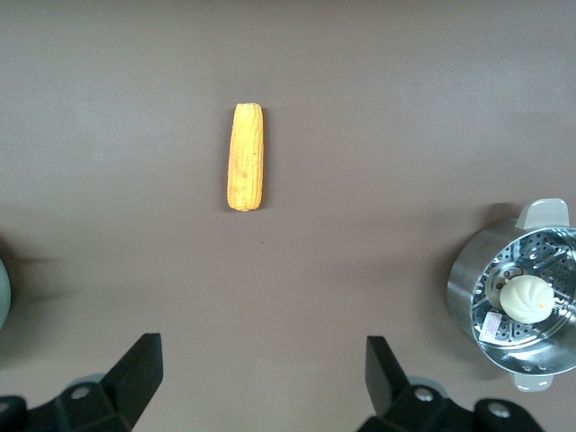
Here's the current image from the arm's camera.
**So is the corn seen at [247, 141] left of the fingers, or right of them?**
Left.

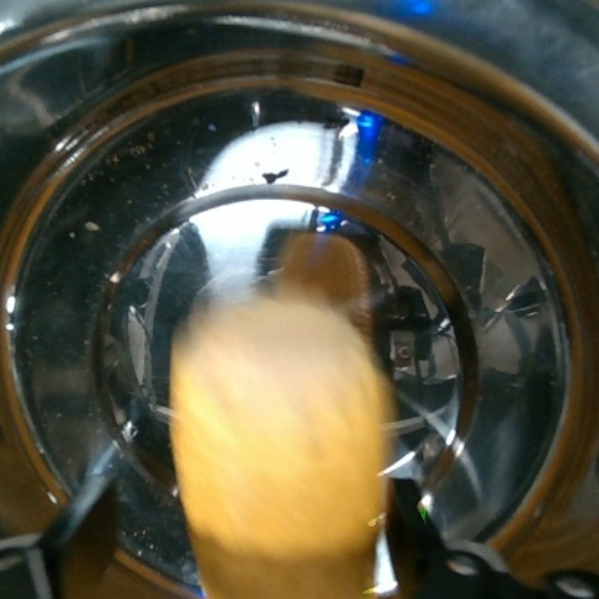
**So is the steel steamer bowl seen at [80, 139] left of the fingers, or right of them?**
Left.

